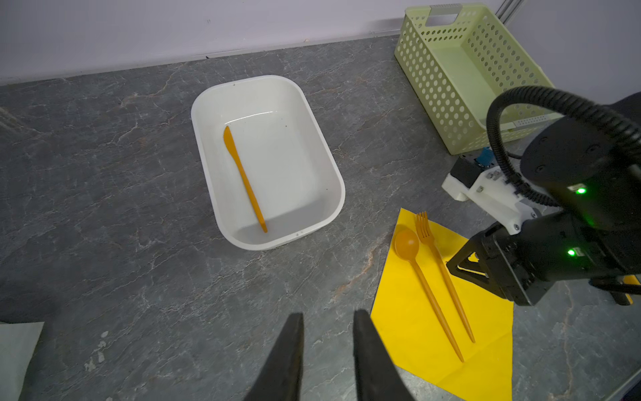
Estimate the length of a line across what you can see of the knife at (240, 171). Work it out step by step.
True size: about 17.8 cm
Edge pixels: (224, 129), (263, 230)
Apparent size = sqrt((263 - 224)^2 + (230 - 129)^2) = 108 px
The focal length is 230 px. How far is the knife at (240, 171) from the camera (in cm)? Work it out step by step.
Depth = focal length * true size / apparent size = 230 * 17.8 / 108 = 37.9 cm
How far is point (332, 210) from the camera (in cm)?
29.8
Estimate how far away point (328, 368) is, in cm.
27.9
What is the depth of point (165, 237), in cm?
31.1
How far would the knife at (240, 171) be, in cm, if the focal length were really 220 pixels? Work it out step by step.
Depth = focal length * true size / apparent size = 220 * 17.8 / 108 = 36.3 cm
